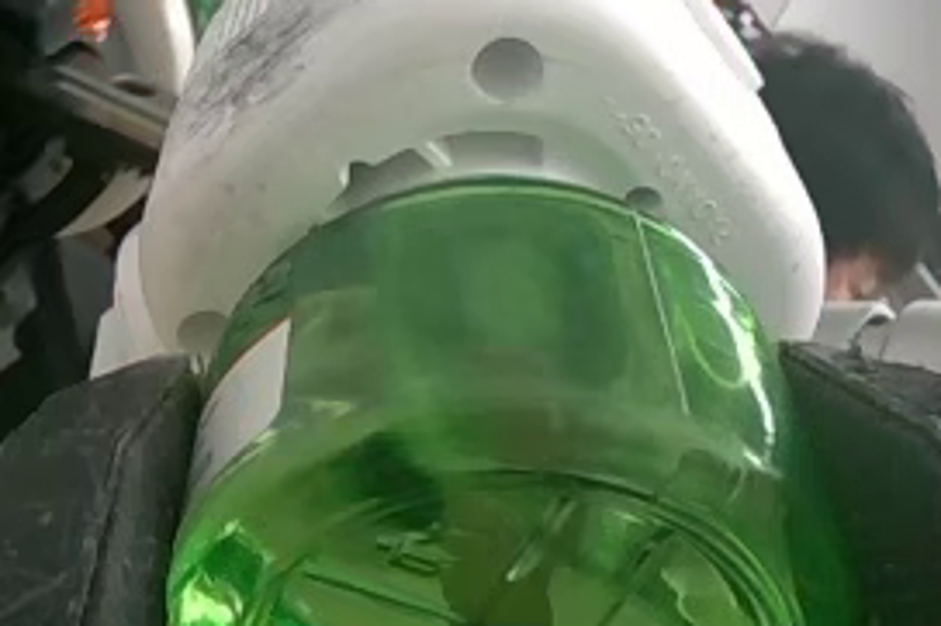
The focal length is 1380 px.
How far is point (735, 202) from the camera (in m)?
0.11
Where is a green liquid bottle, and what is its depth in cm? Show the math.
Pixel: (510, 617)
Edges: (185, 527), (828, 527)
Size in pixels = 828 - 185 = 643 px
Actual size ~ 3.9 cm
Distance from the camera = focal length * actual size / size in pixels = 1380 * 3.9 / 643 = 8.4 cm
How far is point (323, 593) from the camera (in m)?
0.09
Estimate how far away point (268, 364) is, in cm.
9.0
